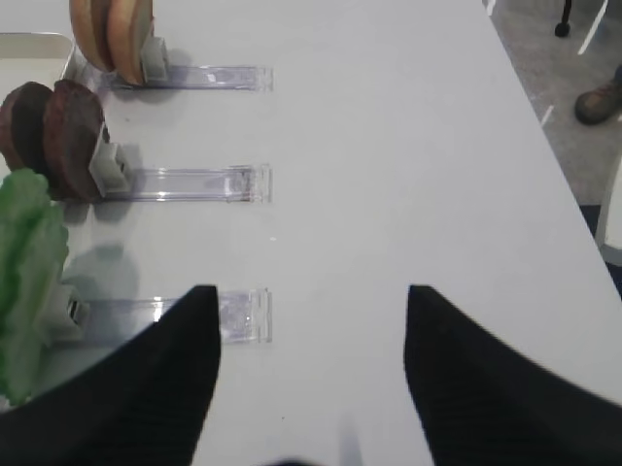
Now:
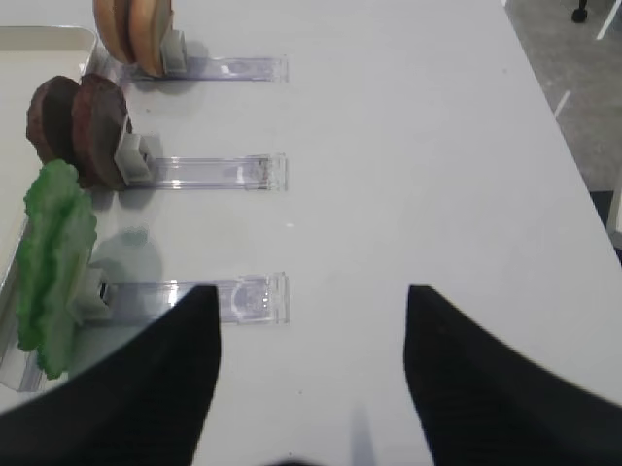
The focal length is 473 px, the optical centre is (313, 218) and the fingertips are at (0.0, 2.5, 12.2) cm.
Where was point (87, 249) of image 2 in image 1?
[57, 265]
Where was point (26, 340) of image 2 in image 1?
out of view
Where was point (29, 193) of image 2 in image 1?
out of view
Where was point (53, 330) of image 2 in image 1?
[16, 353]
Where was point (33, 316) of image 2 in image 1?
out of view
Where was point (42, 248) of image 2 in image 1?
[4, 262]
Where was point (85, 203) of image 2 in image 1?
[55, 215]
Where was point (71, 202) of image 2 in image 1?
[39, 213]
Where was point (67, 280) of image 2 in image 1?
[34, 297]
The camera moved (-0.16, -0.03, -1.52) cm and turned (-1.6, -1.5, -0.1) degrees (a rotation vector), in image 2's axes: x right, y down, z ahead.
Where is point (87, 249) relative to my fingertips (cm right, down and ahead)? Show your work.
Same point in image 1: (57, 265)
Lens distortion: small
With the camera's turn undone = (57, 265) rotated by (1.6, 1.5, 0.1) degrees = (73, 251)
Shift in x = 73 - 87 = -14 px
Pixels from centre = 73 - 313 = -240 px
Depth = (focal length × move right - pixels from centre × move ahead) / shift = (473 × (-0.16) - (-240) × (-1.52)) / (-14) = (-75.68 - 364.8) / (-14) = -440.48 / (-14) = 31.5 cm
Right of the camera ≈ -14.9 cm
Down from the camera ≈ 2.1 cm
From the fingertips = (right, down, depth) - fingertips = (-14.9, 2.1, 31.5) - (0.0, 2.5, 12.2) = (-14.9, -0.4, 19.3) cm
Is that point where the fingertips would close? no
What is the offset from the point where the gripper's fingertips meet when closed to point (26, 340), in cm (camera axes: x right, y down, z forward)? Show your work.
Same point in image 1: out of view, so can't triangulate
Depth ≈ 25.7 cm
Right of the camera ≈ -15.4 cm
Down from the camera ≈ 6.6 cm
From the fingertips = (right, down, depth) - fingertips = (-15.4, 6.6, 25.7) - (0.0, 2.5, 12.2) = (-15.4, 4.1, 13.5) cm
Is that point where the fingertips would close? no
